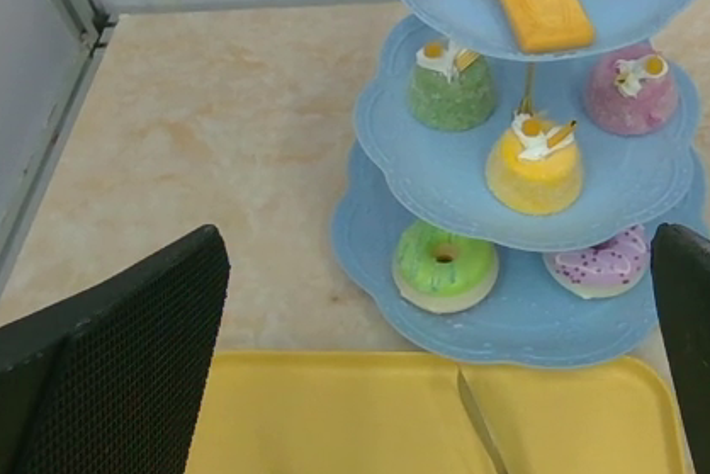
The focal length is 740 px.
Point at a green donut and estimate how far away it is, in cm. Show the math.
Position in the image: (444, 265)
Edge pixels: (396, 249), (493, 280)
Apparent size = sqrt((493 - 396)^2 + (280 - 249)^2) = 102 px
True size ≈ 6.5 cm
Depth = focal length * true size / apparent size = 740 * 6.5 / 102 = 47.2 cm
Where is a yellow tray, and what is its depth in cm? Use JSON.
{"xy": [343, 423], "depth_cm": 43.7}
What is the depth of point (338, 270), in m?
0.51
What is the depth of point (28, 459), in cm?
7.7
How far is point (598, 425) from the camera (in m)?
0.43
